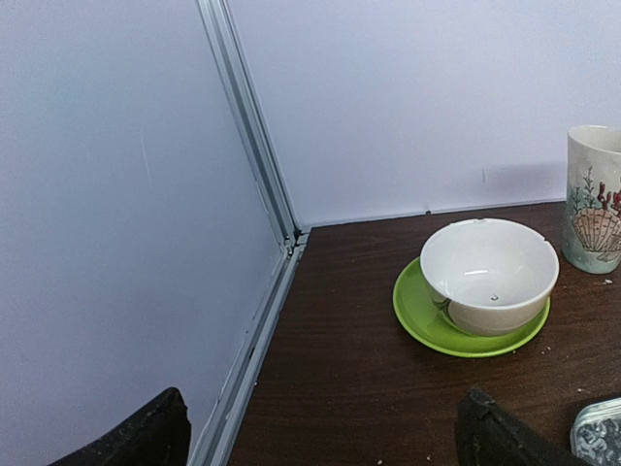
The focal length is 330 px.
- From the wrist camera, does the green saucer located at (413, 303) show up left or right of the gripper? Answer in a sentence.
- Aligning the TCP with the green saucer located at (413, 303) requires a shift to the right.
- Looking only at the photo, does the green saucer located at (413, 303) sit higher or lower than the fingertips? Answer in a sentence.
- The green saucer located at (413, 303) is higher in the photo.
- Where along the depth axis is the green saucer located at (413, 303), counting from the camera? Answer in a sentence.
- The camera sees the green saucer located at (413, 303) at a depth of 0.294 m.
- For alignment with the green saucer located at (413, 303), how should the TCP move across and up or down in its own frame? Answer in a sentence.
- To center the green saucer located at (413, 303) on the tool axis, the gripper moves 0.087 m right and 0.087 m down.
